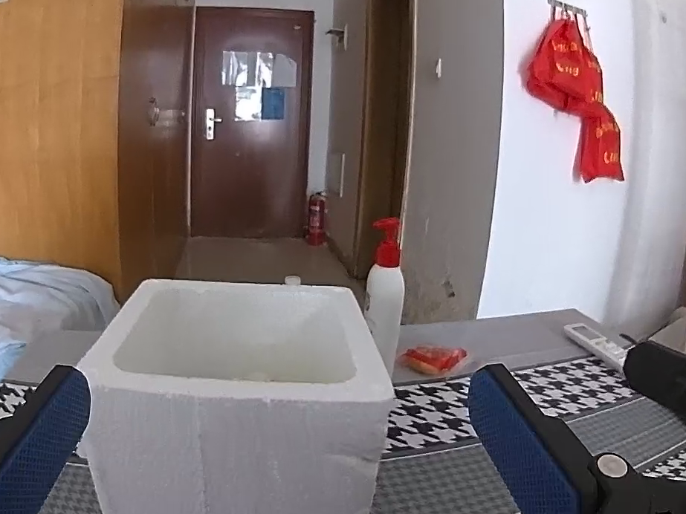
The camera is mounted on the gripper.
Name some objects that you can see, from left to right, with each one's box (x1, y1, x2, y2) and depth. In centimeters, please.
1. brown door: [191, 7, 314, 238], 378.2 cm
2. red fire extinguisher: [306, 192, 326, 247], 392.2 cm
3. white pump bottle: [365, 218, 404, 378], 48.7 cm
4. red plastic packet: [398, 346, 468, 377], 53.7 cm
5. red bag: [525, 17, 603, 115], 123.9 cm
6. white remote control: [564, 323, 628, 371], 51.9 cm
7. red bag: [579, 103, 625, 183], 135.6 cm

